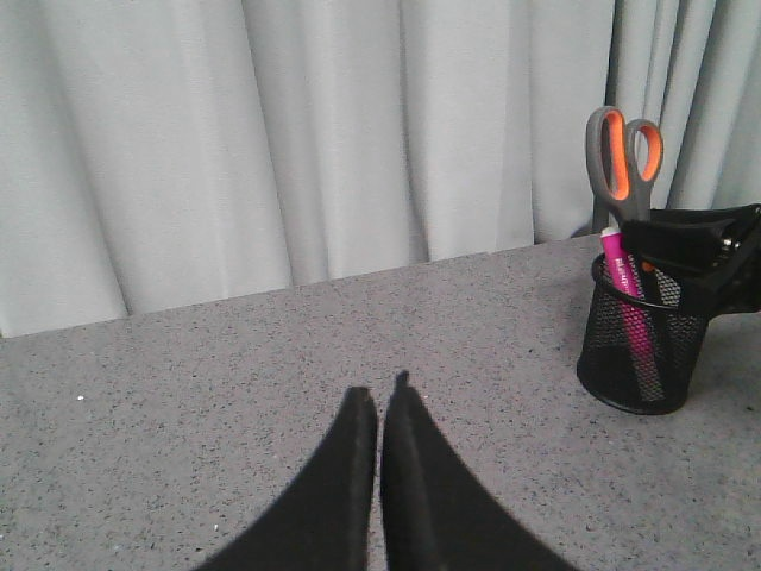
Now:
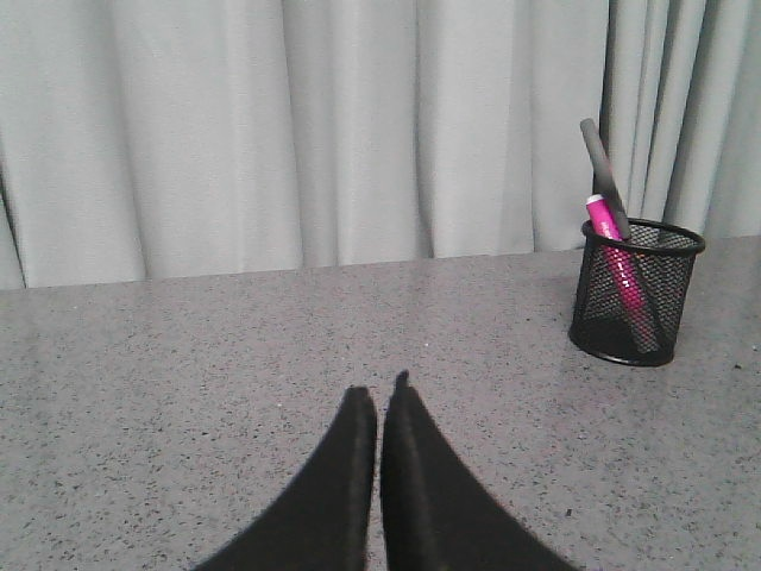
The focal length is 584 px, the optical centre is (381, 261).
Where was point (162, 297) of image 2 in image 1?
[143, 340]
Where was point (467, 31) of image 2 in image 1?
[459, 19]
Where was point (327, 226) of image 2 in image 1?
[314, 237]
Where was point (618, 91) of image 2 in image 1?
[628, 64]
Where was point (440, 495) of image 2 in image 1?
on the gripper
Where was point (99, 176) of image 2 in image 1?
[60, 215]
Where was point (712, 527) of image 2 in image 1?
out of view
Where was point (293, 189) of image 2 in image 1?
[274, 208]
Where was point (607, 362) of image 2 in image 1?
[613, 409]
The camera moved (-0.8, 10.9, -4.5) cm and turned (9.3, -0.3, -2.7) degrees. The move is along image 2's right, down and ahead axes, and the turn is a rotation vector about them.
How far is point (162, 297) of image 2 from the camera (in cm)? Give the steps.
Match in image 1: (143, 340)
Lens distortion: small
Without the rotation = (143, 340) rotated by (-9.3, 0.3, 2.7) degrees = (133, 427)
Disparity in y = 427 - 297 = 130 px
Pixels from centre = 427 - 261 = 166 px
Depth = (focal length * move down - pixels from centre * move ahead) / disparity = (584 * 10.9 - 166 * (-4.5)) / 130 = (6365.6 - (-747)) / 130 = 7112.6 / 130 = 54.7 cm
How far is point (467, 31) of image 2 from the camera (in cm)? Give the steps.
Match in image 1: (459, 19)
Lens distortion: small
Without the rotation = (459, 19) rotated by (-9.3, 0.3, 2.7) degrees = (467, 127)
Disparity in y = 127 - 31 = 96 px
Pixels from centre = 127 - 261 = -134 px
Depth = (focal length * move down - pixels from centre * move ahead) / disparity = (584 * 10.9 - (-134) * (-4.5)) / 96 = (6365.6 - 603) / 96 = 5762.6 / 96 = 60.0 cm
